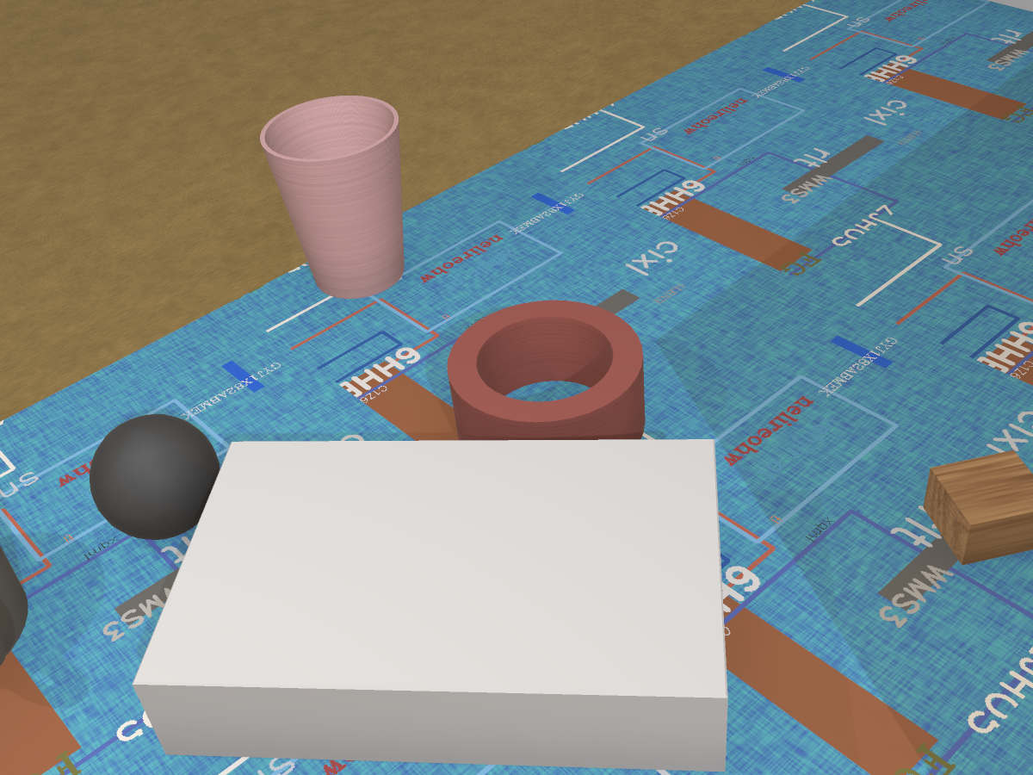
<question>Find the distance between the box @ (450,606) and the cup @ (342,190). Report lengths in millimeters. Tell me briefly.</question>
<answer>Measured point to point, the box @ (450,606) and the cup @ (342,190) are 321 millimeters apart.</answer>
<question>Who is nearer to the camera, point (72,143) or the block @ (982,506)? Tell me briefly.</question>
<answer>For point (72,143) versus the block @ (982,506), closer to the camera is the block @ (982,506).</answer>
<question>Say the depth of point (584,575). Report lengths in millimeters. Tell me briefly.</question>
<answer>The camera sees point (584,575) at a depth of 527 millimeters.</answer>
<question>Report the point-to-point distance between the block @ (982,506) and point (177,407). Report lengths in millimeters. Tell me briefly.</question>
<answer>The straight-line distance between the block @ (982,506) and point (177,407) is 463 millimeters.</answer>
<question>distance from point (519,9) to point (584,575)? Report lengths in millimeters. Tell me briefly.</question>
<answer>Point (584,575) lies at a distance from point (519,9) of about 3220 millimeters.</answer>
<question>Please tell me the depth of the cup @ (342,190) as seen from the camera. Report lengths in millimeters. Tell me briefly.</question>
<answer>The depth of the cup @ (342,190) is 742 millimeters.</answer>
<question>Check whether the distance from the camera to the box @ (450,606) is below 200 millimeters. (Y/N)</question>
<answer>N</answer>
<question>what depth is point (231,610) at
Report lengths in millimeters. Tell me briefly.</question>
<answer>The estimated depth of point (231,610) from the camera is 529 millimeters.</answer>
